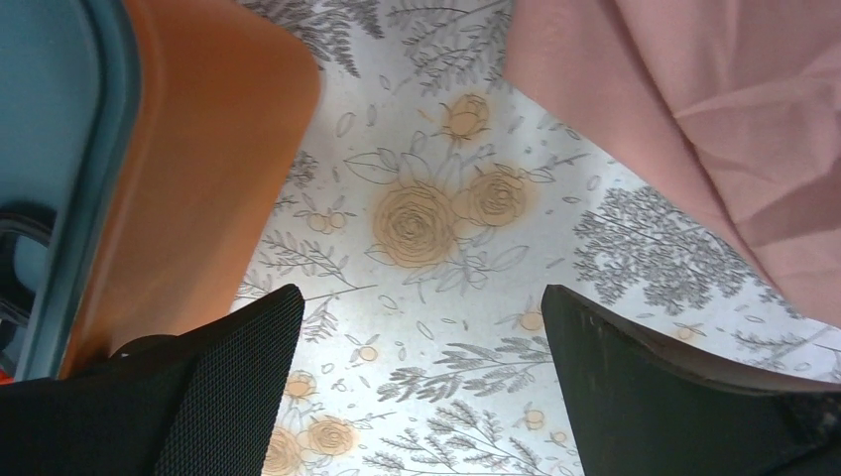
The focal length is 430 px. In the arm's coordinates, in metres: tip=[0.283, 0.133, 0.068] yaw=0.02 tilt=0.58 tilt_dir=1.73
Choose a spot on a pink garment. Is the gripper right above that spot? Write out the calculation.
Pink garment: pixel (693, 83)
Where the gripper would land: (435, 241)
Gap right in the image ≈ 0.092 m
Gap up in the image ≈ 0.069 m
Image right, in the arm's axes = (cos(yaw), sin(yaw)) = (cos(0.02), sin(0.02)) = (1.000, 0.020)
Image up, in the arm's axes = (-sin(yaw), cos(yaw)) = (-0.020, 1.000)
Move = gap right × image right + gap up × image up = 0.092 × (1.000, 0.020) + 0.069 × (-0.020, 1.000) = (0.091, 0.071) m
New position = tip + move = (0.283, 0.133) + (0.091, 0.071) = (0.374, 0.204) m
Length of the move = √(0.091² + 0.071²) = 0.115 m
Lined up (within 0.02 m)? 0.115 ≥ 0.02, so no
